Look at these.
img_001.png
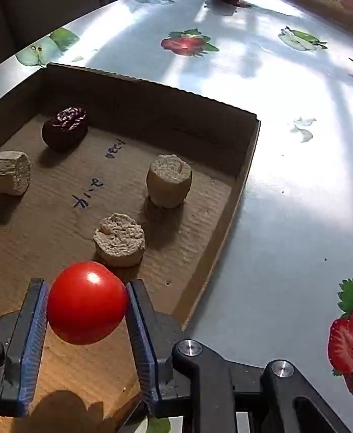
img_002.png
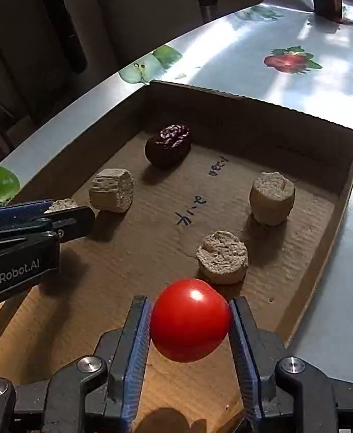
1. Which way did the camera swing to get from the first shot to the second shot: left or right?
Left.
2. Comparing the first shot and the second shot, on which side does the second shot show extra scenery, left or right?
Left.
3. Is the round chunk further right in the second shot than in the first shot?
Yes.
